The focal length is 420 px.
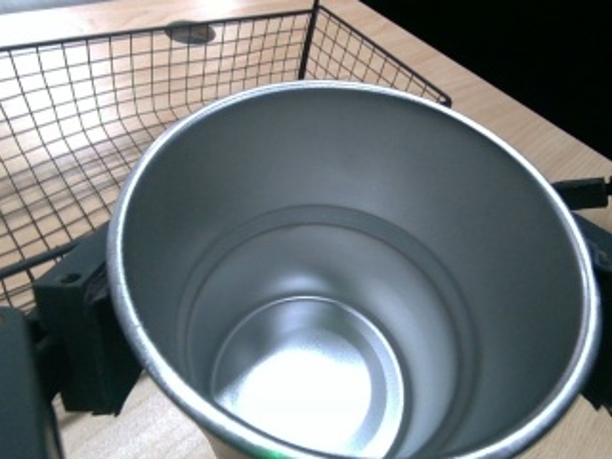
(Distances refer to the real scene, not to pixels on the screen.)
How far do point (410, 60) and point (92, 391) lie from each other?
47.8 centimetres

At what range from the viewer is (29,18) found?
385 mm

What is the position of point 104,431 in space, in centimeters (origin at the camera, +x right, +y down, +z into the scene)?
(-9.0, 9.0, 18.6)

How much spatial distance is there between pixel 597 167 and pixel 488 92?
0.133 meters

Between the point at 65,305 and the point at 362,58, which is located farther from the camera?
the point at 362,58

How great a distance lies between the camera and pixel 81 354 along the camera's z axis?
7.0 centimetres

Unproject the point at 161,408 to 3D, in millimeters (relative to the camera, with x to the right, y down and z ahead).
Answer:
(-68, 84, 195)

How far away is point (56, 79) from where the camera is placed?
0.336m

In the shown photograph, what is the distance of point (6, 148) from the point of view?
28.0 centimetres

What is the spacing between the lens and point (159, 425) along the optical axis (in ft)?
0.626

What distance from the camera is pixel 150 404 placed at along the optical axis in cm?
19.6

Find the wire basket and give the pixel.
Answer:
(25, 144)

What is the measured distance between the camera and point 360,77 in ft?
1.370

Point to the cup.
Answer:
[350, 259]

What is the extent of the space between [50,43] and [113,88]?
7.4cm

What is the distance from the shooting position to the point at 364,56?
1.474 ft

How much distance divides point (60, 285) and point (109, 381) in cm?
2.0

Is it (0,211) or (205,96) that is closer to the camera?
(0,211)

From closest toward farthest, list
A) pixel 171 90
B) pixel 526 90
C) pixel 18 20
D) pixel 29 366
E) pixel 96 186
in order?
pixel 29 366 < pixel 96 186 < pixel 171 90 < pixel 18 20 < pixel 526 90
